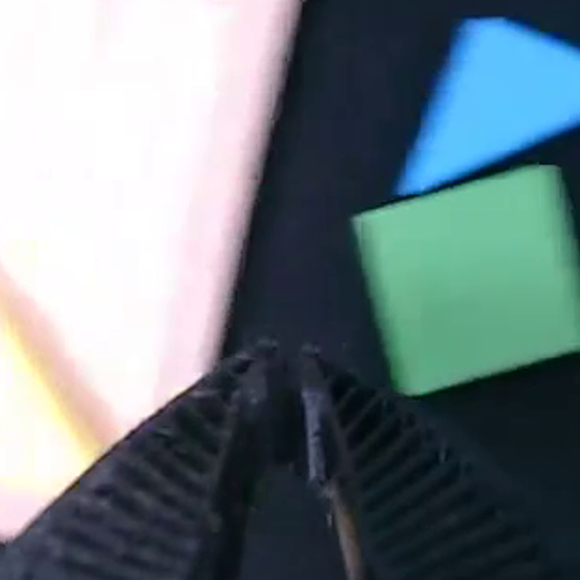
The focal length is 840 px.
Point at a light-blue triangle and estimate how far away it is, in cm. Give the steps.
Pixel: (517, 97)
Edge pixels: (477, 18), (533, 147)
Size in the image = √((533 - 477)² + (147 - 18)²) = 141 px
True size ≈ 2.6 cm
Distance from the camera = focal length × true size / size in the image = 840 × 2.6 / 141 = 15.5 cm
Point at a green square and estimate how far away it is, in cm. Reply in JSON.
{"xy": [477, 275], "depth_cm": 15.8}
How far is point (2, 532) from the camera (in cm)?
16.8
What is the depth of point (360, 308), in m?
0.166
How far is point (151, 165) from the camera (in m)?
0.162
